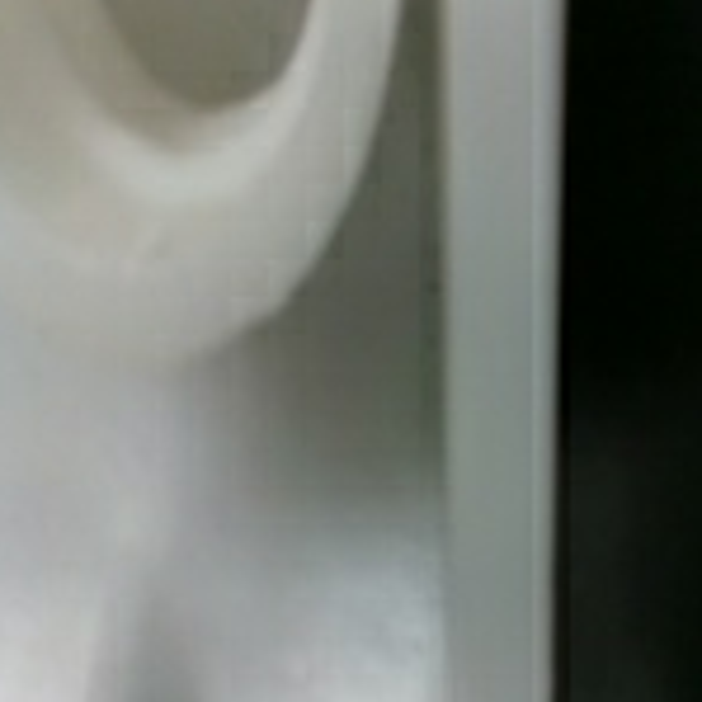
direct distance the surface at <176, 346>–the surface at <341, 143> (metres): 0.02
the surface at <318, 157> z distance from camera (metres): 0.07
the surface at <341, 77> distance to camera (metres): 0.07
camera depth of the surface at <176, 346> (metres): 0.07
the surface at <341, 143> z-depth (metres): 0.07
